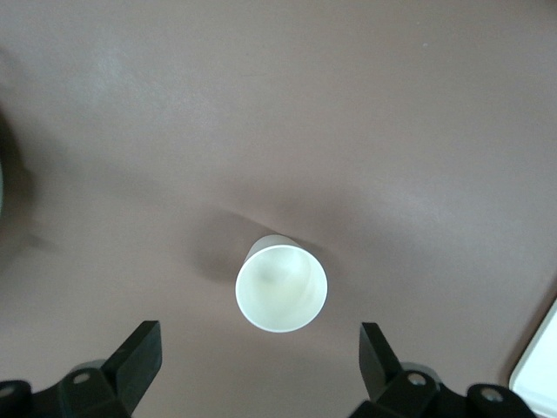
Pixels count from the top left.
- Identify whether the cup is left or right of the gripper in the image.
- right
- Ignoring left-right and up-down, how far ahead of the fingers along the approach axis is the cup (cm)?
- 19.5 cm
